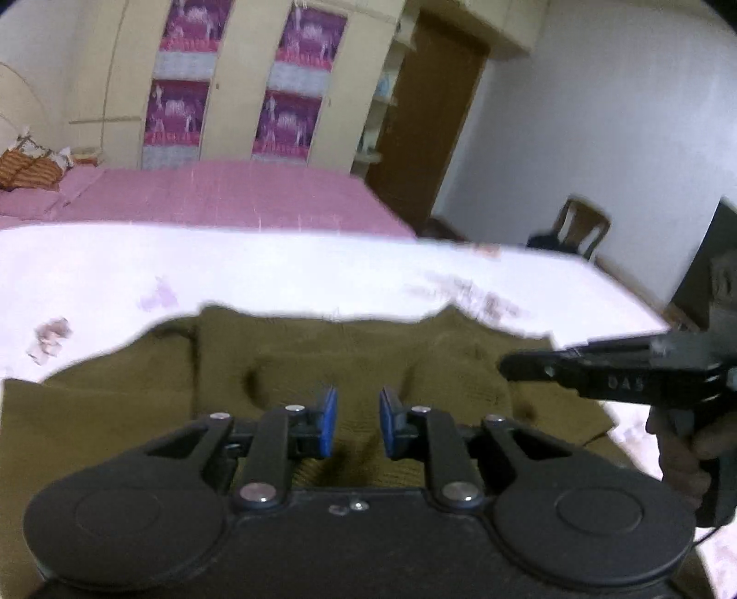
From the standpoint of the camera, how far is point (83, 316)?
0.212 m

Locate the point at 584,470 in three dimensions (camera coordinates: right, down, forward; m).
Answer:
(0.052, 0.037, 0.062)

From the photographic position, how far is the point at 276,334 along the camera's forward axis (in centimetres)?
24.3

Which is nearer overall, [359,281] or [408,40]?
[359,281]

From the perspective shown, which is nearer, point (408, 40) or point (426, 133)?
point (408, 40)

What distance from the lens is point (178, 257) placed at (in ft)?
1.047

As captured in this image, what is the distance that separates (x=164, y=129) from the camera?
1579 mm

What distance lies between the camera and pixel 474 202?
2.813m

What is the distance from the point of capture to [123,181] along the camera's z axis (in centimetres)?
114.6

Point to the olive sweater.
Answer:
[323, 350]

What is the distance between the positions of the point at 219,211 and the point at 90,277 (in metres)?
0.866

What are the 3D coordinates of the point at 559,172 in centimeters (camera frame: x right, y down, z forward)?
(142.8, -101.6, 202.7)

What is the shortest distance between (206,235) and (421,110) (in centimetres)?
274.0

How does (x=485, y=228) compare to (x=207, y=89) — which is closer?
(x=207, y=89)

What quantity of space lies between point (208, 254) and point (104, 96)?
1989mm

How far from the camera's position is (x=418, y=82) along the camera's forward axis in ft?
7.554

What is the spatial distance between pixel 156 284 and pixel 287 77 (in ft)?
6.560

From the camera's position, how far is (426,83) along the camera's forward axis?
91.80 inches
